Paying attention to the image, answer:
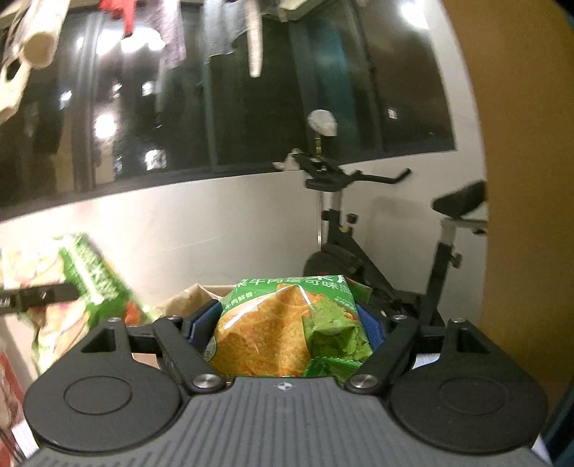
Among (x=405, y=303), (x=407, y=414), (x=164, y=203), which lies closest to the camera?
(x=407, y=414)

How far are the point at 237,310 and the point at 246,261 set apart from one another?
1.344 metres

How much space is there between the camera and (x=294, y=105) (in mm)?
1713

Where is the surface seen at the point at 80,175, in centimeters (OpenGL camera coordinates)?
(-103.7, 31.8, -104.4)

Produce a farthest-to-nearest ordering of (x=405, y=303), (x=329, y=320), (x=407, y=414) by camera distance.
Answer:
(x=405, y=303) → (x=329, y=320) → (x=407, y=414)

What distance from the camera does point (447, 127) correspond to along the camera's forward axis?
1008mm

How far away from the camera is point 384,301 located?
92.8cm

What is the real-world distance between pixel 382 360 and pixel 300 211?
5.203 ft

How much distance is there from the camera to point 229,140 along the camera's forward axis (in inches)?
58.42

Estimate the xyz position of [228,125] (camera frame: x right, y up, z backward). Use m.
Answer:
(-0.337, 0.671, -1.477)

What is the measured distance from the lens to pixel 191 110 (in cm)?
135.7

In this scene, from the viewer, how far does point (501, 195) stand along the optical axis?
418 mm

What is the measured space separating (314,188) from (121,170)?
3.218 ft

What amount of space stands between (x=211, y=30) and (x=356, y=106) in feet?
3.587

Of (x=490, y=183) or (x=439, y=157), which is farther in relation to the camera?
(x=439, y=157)

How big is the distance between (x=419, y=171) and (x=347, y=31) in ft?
3.555

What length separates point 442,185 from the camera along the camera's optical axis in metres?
1.059

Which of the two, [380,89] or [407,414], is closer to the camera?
[407,414]

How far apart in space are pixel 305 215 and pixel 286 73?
1044mm

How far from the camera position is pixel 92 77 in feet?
3.334

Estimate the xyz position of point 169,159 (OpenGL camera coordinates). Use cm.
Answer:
(-61.9, 42.1, -130.6)

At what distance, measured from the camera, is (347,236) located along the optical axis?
1272 mm
